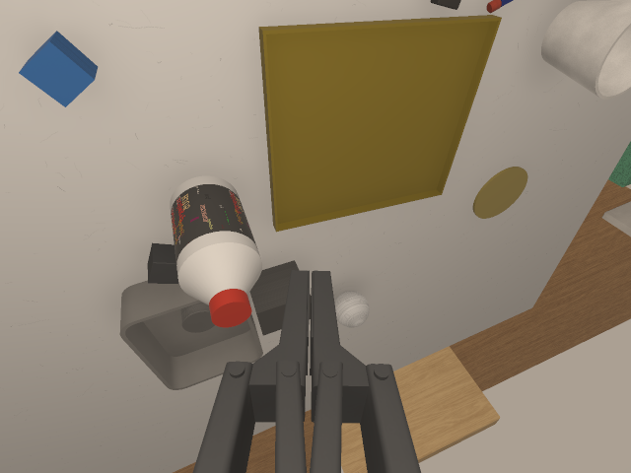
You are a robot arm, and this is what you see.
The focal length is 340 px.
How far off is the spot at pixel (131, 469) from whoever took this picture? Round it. 70 cm.
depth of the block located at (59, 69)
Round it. 22 cm.
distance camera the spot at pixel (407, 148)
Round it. 40 cm.
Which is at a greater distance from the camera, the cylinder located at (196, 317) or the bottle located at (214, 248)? The cylinder.
